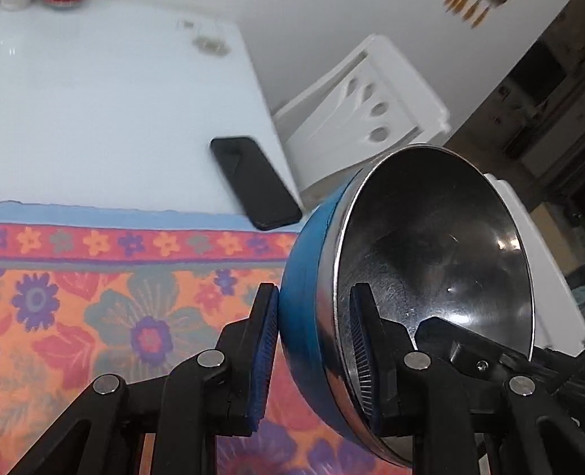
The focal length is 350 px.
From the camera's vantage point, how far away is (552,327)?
419 mm

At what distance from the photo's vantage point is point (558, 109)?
3.48 metres

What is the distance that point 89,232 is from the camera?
0.32m

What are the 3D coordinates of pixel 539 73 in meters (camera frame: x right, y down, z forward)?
(2.819, -1.820, 2.918)

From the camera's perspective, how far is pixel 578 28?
237.6 cm

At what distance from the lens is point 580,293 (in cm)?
158.7

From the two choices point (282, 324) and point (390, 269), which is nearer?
point (282, 324)

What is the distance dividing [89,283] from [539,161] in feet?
17.43

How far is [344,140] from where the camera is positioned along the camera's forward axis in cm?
74.0

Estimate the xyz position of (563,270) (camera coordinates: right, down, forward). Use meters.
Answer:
(2.233, 0.337, 2.257)

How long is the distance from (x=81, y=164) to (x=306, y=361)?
14.95 inches

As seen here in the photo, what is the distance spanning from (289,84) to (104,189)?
0.78 m

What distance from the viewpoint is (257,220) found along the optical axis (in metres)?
0.42

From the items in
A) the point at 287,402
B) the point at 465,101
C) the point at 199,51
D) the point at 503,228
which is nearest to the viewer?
the point at 503,228

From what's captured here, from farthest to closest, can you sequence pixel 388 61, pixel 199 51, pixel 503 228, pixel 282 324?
pixel 388 61 → pixel 199 51 → pixel 503 228 → pixel 282 324

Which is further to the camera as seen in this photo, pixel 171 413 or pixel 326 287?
pixel 326 287

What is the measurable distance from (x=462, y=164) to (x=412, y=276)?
0.200 ft

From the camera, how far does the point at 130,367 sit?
26.6 cm

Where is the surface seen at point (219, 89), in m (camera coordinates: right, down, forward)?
(-0.132, -0.257, 0.567)

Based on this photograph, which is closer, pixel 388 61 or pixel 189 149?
pixel 189 149

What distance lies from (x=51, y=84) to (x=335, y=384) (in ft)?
1.78

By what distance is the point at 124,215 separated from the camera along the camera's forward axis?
0.35 m
